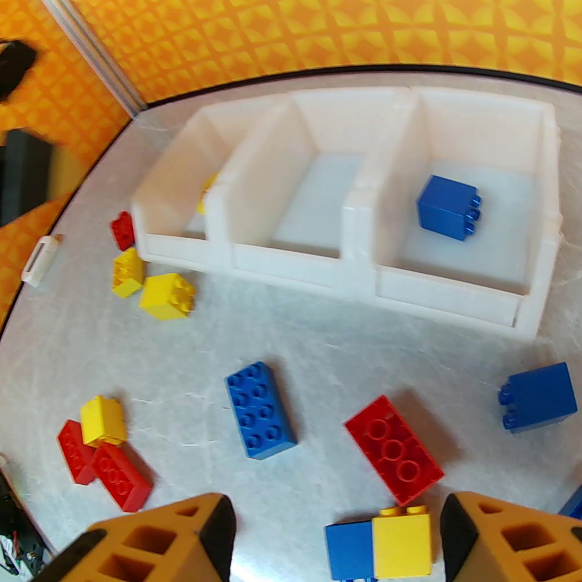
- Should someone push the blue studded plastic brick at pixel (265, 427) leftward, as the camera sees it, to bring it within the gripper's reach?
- No
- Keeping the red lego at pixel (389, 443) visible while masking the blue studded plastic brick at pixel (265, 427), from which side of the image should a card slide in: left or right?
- Left
